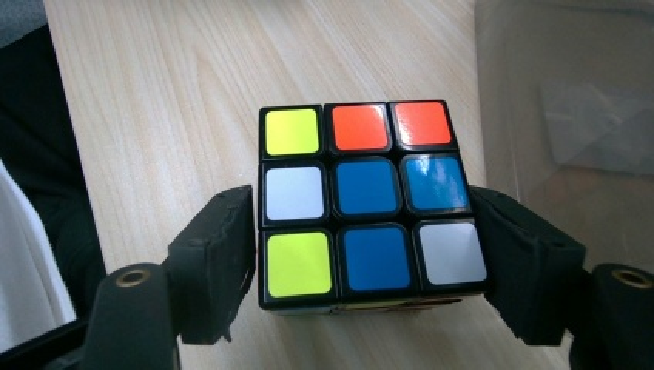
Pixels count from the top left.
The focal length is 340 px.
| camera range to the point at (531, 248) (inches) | 2.7 |
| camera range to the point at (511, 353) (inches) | 4.9 |
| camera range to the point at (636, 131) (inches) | 6.5 |
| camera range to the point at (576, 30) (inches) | 7.6 |
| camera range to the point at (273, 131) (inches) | 3.7 |
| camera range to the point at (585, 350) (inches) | 2.5 |
